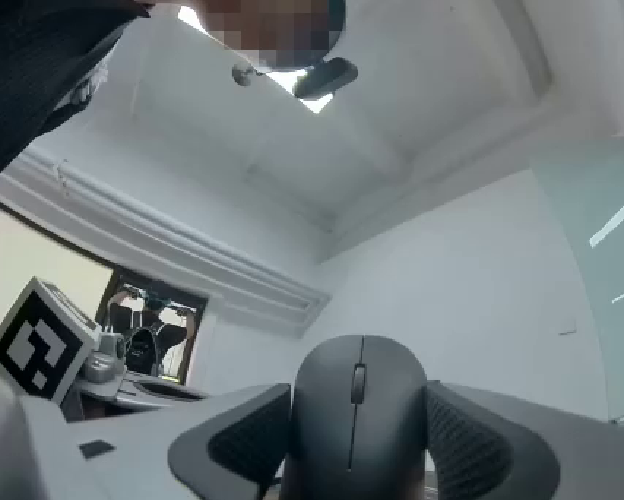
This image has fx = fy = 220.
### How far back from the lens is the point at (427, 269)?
The camera is 1.39 m from the point at (427, 269).

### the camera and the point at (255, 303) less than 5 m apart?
Yes

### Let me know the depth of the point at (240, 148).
It's about 2.42 m away.

